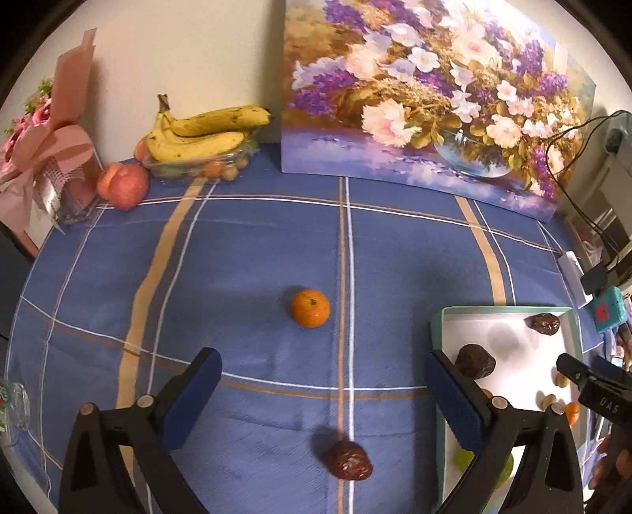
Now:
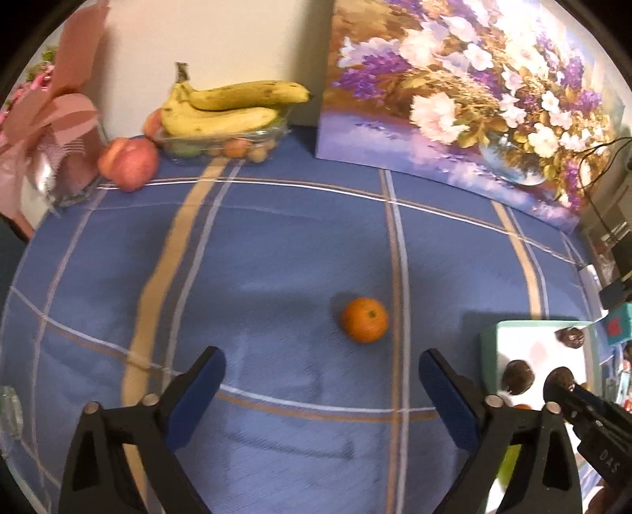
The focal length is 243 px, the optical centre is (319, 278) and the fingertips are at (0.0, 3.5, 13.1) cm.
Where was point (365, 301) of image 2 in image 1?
[309, 292]
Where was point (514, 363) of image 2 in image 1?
[467, 348]
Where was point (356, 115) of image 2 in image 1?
[311, 131]
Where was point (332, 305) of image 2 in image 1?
[283, 298]
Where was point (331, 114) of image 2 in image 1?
[290, 132]
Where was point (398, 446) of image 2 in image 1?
[344, 421]
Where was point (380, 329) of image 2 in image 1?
[321, 315]
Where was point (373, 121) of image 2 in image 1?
[328, 134]
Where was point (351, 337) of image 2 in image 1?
[297, 323]
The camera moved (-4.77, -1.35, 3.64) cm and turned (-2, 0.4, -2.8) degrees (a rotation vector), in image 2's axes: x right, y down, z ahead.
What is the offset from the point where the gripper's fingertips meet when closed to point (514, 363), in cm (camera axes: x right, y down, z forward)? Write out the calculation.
Same point in image 1: (467, 348)
Lens distortion: too large to triangulate
Depth by eye ~ 16.6 cm
Right of the camera ~ 18.7 cm
Down from the camera ~ 8.2 cm
Offset = (right, down, depth) - fingertips = (18.7, 8.2, 16.6) - (0.0, 3.5, 13.1) = (18.7, 4.7, 3.5) cm
If I closed now, would that point be between the fingertips? no
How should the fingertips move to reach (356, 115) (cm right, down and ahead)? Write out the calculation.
Same point in image 1: (311, 131)
Lens distortion: too large to triangulate
Depth by eye ~ 24.9 cm
Right of the camera ~ 4.5 cm
Down from the camera ~ -20.1 cm
Offset = (right, down, depth) - fingertips = (4.5, -20.1, 24.9) - (0.0, 3.5, 13.1) = (4.5, -23.6, 11.8) cm
If I closed now, would that point be between the fingertips? no
